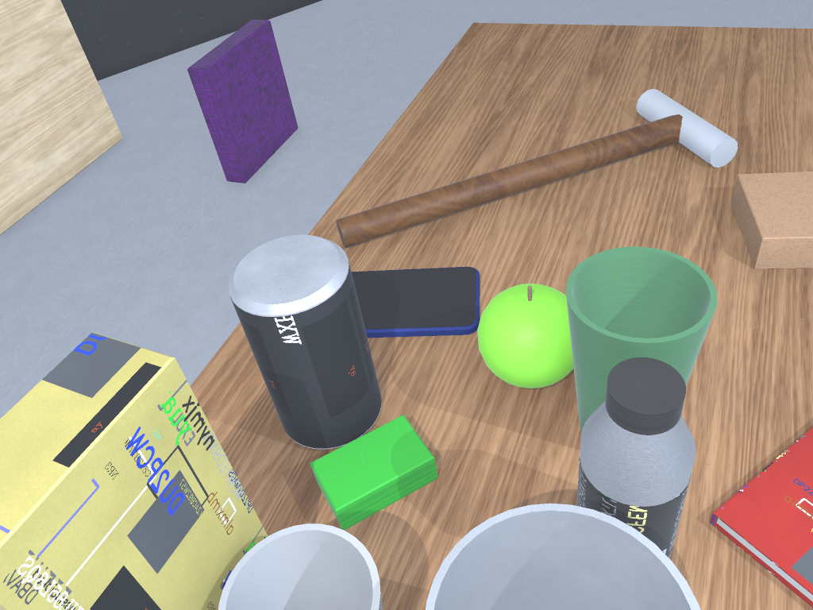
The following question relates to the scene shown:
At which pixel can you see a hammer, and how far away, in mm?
(549, 169), 592 mm

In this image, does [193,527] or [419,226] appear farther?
[419,226]

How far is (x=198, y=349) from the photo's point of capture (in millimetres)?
1555

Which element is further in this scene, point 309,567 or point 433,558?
point 433,558

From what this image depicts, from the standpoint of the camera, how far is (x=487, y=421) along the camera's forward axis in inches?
16.91

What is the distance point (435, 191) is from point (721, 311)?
9.49 inches

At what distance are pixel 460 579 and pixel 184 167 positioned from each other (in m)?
2.12

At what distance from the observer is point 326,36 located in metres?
2.85

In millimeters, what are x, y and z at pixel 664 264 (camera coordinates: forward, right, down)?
(362, 135, -21)

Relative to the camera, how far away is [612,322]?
39.2 cm

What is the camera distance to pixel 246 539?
30.2 centimetres

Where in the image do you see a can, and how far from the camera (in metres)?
(308, 338), 0.362 metres

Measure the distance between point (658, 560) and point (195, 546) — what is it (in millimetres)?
173

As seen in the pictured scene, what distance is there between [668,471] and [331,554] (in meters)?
0.15

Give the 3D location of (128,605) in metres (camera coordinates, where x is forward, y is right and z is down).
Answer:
(0.242, -0.097, 0.105)

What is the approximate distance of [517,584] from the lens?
11.68 inches

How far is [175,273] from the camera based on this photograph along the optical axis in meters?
1.78

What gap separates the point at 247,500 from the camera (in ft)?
0.97

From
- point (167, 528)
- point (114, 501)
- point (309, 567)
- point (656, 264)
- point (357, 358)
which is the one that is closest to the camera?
point (114, 501)
